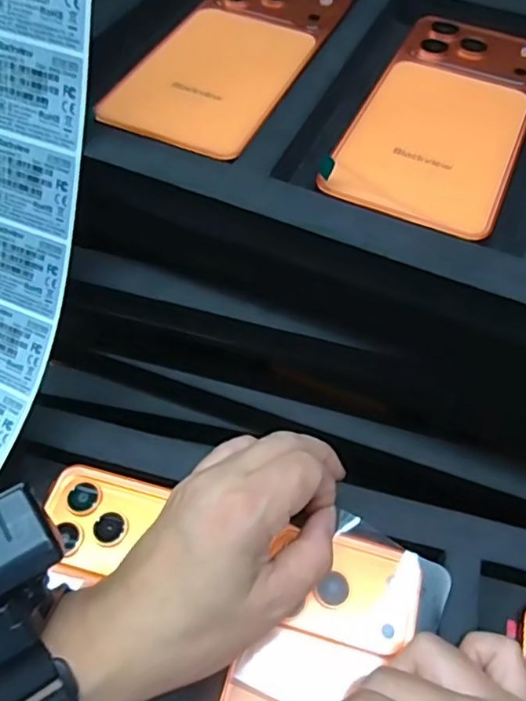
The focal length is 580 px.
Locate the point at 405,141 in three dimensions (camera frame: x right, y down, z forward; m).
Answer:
(0.065, -0.095, 0.261)

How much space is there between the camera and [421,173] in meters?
0.249

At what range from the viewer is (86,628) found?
21.5cm

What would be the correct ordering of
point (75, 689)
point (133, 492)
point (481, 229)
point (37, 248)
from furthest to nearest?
point (133, 492) → point (37, 248) → point (481, 229) → point (75, 689)

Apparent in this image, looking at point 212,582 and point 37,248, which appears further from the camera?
point 37,248

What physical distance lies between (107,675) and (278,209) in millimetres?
178

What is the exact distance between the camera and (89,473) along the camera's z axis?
0.300 metres

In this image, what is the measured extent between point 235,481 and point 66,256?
12.1 centimetres

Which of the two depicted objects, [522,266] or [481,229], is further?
[481,229]

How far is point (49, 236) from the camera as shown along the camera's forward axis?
0.254 meters

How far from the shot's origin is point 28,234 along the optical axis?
256 millimetres

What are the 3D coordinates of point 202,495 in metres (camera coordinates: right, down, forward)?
(-0.023, 0.057, 0.231)

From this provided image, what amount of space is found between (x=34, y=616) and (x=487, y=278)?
19.4 centimetres

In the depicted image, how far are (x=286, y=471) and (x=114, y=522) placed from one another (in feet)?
0.327

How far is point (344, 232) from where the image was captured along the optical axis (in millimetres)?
215

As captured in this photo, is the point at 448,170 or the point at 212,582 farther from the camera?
the point at 448,170

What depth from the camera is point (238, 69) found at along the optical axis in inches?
11.44

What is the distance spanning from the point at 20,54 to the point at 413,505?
0.260 m

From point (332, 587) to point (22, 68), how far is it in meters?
0.257

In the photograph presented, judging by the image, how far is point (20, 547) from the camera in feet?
0.653

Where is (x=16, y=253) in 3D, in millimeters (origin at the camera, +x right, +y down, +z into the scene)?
(-109, -43, 261)

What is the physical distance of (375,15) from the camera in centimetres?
29.5

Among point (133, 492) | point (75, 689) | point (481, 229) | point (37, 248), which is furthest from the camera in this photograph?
point (133, 492)
